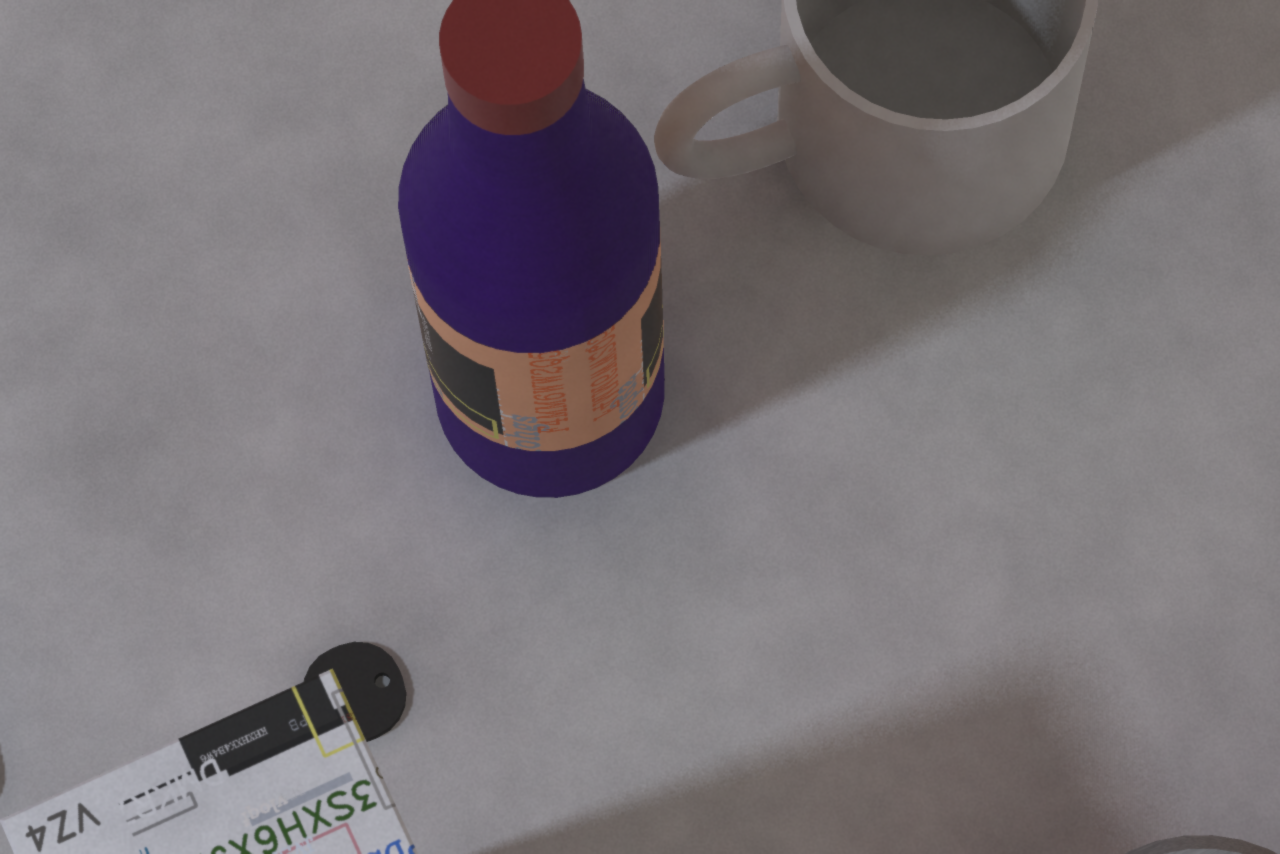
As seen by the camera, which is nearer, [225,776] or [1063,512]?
[225,776]

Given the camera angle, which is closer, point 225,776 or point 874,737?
point 225,776

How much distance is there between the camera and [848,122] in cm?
106.6

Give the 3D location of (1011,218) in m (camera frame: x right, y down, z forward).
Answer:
(0.097, -0.054, 1.128)

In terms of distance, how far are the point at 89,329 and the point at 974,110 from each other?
0.24m

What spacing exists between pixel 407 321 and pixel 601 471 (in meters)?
0.07

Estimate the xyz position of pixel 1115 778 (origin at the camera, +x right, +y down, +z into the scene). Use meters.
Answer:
(0.120, 0.089, 1.091)

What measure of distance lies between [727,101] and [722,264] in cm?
7.5

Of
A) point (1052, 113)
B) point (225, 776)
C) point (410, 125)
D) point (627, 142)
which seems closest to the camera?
point (225, 776)

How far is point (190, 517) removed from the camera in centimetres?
111.6

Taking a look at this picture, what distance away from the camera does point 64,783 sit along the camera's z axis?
109.5 centimetres

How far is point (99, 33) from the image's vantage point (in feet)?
3.80

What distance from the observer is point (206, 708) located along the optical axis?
110.0 cm

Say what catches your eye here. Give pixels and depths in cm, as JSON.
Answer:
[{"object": "mug", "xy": [887, 152], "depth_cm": 107.1}]

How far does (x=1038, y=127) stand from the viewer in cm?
107.3

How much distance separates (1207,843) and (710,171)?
0.24 meters

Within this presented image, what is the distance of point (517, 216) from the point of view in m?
0.96

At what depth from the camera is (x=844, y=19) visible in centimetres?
115.1
